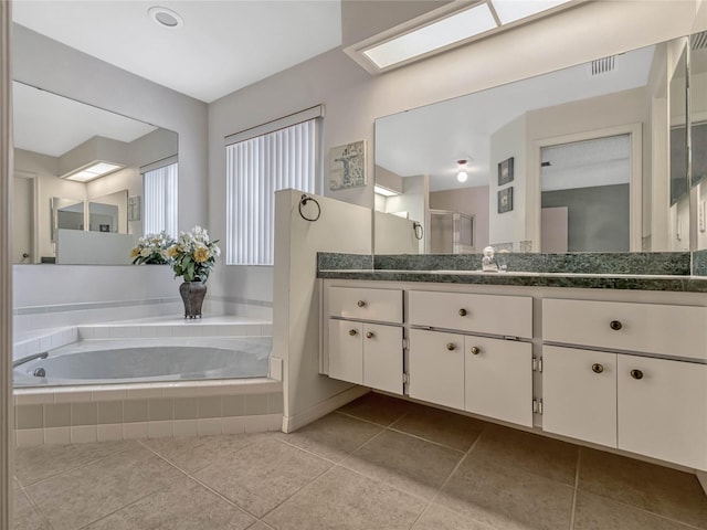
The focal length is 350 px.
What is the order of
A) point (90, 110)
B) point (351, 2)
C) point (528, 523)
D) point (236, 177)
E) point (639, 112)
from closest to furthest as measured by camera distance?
1. point (528, 523)
2. point (639, 112)
3. point (351, 2)
4. point (90, 110)
5. point (236, 177)

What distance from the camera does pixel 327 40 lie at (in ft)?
8.12

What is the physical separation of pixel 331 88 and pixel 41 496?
2.70 m

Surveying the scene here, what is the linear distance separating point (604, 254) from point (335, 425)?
1596 mm

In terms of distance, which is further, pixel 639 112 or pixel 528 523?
pixel 639 112

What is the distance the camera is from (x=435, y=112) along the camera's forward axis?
209cm

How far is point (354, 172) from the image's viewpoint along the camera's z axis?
244 centimetres

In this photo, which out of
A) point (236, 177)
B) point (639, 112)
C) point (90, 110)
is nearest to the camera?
point (639, 112)

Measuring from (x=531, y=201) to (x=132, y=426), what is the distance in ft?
7.55

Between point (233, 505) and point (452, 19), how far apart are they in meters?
2.38

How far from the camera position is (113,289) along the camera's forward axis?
9.22 ft

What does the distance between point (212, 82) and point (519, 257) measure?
9.34 feet

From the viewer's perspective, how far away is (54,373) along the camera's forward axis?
2.04 m

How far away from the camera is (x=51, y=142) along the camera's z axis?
2441mm

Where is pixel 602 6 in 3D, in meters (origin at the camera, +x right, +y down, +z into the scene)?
(1.15, -1.20, 1.61)

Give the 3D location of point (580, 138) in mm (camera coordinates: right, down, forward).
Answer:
(1110, -618, 1701)

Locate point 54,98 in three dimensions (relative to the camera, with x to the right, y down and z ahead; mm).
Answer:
(-2101, -1169, 2447)

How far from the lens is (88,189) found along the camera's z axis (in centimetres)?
262

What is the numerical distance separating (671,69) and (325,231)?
1.74 m

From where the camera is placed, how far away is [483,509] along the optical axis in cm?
124

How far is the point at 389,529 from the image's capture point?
1.14 m

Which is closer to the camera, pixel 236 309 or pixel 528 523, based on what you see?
pixel 528 523

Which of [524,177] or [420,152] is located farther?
[420,152]
